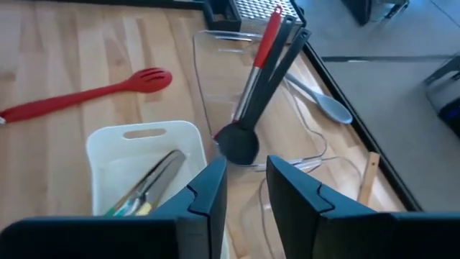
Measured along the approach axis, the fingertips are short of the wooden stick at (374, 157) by 21 cm.
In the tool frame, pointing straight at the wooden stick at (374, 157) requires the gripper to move down.
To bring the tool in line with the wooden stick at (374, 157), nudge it right.
